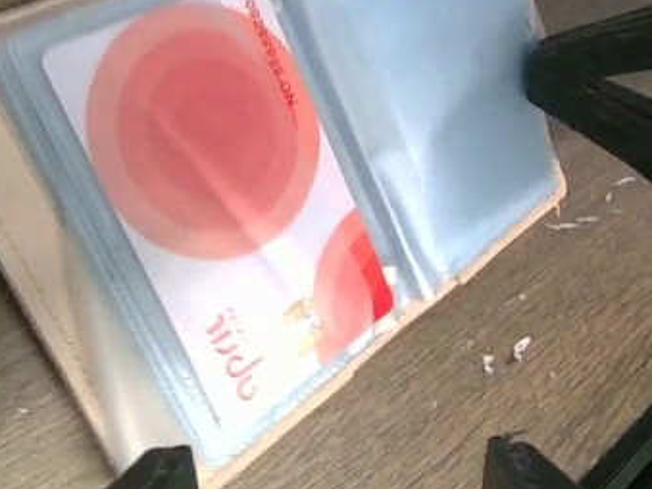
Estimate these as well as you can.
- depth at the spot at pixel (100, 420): 0.149 metres
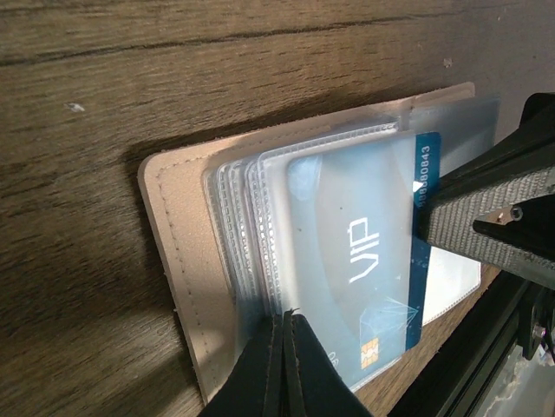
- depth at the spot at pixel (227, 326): 0.091 metres
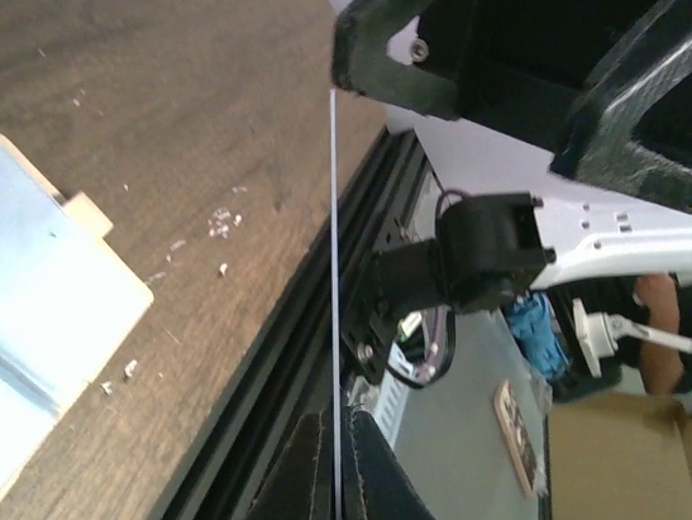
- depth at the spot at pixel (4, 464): 0.174 metres
